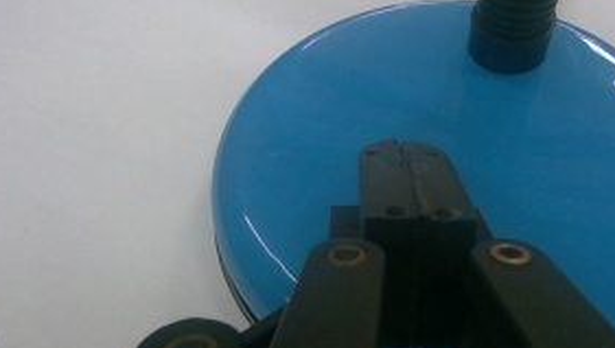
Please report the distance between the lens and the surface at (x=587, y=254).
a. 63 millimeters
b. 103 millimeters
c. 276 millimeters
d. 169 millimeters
b. 103 millimeters
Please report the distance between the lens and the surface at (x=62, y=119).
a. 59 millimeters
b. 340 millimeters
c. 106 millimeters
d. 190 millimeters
d. 190 millimeters
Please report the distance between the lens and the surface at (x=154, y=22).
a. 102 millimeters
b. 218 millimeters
b. 218 millimeters
